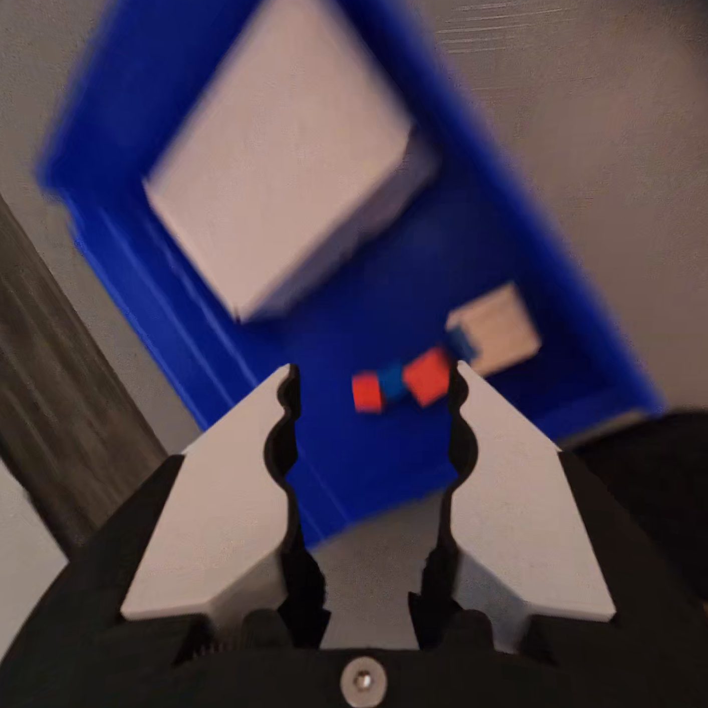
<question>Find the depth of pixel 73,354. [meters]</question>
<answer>1.716m.</answer>
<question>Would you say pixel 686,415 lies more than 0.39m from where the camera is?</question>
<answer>No.</answer>
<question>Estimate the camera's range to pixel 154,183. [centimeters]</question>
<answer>28.6cm.</answer>
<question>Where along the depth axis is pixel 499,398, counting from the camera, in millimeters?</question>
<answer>108mm.</answer>
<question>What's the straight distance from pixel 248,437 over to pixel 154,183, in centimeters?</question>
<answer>25.0cm.</answer>
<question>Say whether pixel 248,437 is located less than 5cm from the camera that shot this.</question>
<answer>No.</answer>
